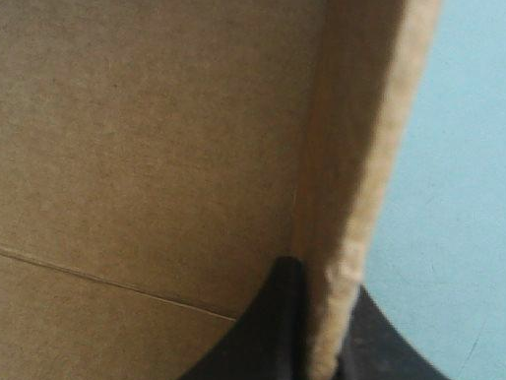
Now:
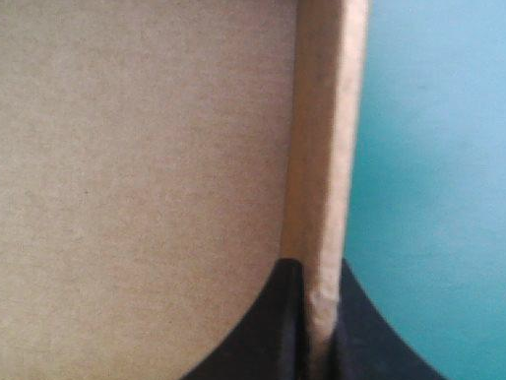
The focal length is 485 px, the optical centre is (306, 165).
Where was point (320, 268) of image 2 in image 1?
moved
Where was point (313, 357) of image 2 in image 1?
on the gripper
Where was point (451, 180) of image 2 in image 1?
[492, 236]
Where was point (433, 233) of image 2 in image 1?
[481, 266]
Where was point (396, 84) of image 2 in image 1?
[466, 179]
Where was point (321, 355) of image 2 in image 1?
on the gripper
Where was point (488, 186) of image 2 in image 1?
out of view
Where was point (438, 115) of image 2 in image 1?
[487, 199]
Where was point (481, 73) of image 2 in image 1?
out of view
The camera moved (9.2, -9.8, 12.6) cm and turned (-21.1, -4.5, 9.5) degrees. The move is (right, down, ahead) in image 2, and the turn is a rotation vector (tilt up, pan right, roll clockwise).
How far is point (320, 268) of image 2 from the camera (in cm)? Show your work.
Match in image 1: it moved, so can't triangulate
Estimated depth ~ 9.4 cm
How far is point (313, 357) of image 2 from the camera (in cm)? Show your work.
Match in image 1: it moves with the camera, so can't triangulate
Estimated depth ~ 9.3 cm
